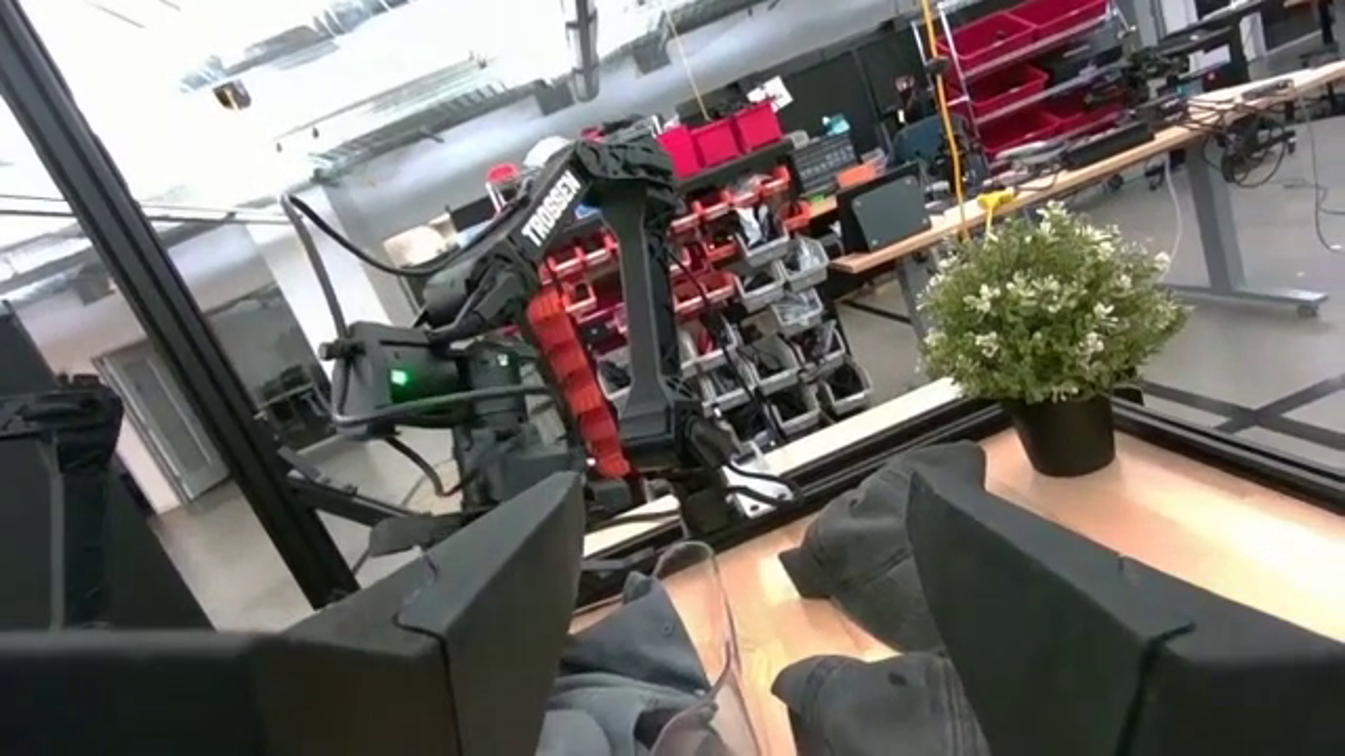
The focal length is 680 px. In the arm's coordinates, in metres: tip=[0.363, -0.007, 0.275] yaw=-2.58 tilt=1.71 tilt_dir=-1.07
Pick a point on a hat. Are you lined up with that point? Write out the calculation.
Hat: at (852, 565)
Where the gripper would land if lowered vertically: below the image
Offset right in the image ≈ 0.034 m
Offset up in the image ≈ 0.365 m
Image right, in the arm's axes = (cos(yaw), sin(yaw)) = (cos(-2.58), sin(-2.58)) = (-0.846, -0.533)
Image up, in the arm's axes = (-sin(yaw), cos(yaw)) = (0.533, -0.846)
Move = offset right * image right + offset up * image up = 0.034 * (-0.846, -0.533) + 0.365 * (0.533, -0.846) = (0.166, -0.327) m
Goal = tip + move = (0.363, -0.007) + (0.166, -0.327) = (0.529, -0.334) m
Distance to move = sqrt(0.166^2 + (-0.327)^2) = 0.367 m
Lined up (within 0.02 m)? 0.367 >= 0.02, so no
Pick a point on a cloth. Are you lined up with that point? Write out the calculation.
Cloth: at (885, 706)
Where the gripper would land if lowered vertically: below the image
Offset right in the image ≈ 0.015 m
Offset up in the image ≈ 0.203 m
Image right, in the arm's axes = (cos(yaw), sin(yaw)) = (cos(-2.58), sin(-2.58)) = (-0.846, -0.533)
Image up, in the arm's axes = (-sin(yaw), cos(yaw)) = (0.533, -0.846)
Move = offset right * image right + offset up * image up = 0.015 * (-0.846, -0.533) + 0.203 * (0.533, -0.846) = (0.096, -0.180) m
Goal = tip + move = (0.363, -0.007) + (0.096, -0.180) = (0.459, -0.187) m
Distance to move = sqrt(0.096^2 + (-0.180)^2) = 0.204 m
Lined up (within 0.02 m)? 0.204 >= 0.02, so no
